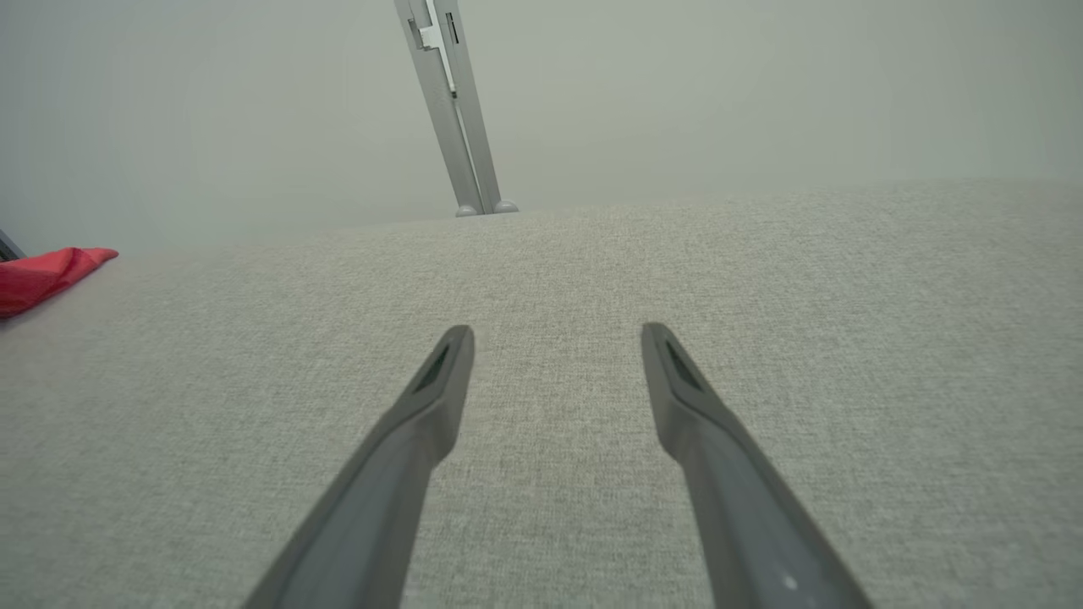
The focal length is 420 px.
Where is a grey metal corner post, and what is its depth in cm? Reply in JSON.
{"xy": [453, 102], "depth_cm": 58.9}
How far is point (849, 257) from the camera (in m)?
0.226
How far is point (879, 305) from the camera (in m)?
0.192
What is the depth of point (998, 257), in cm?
20.9
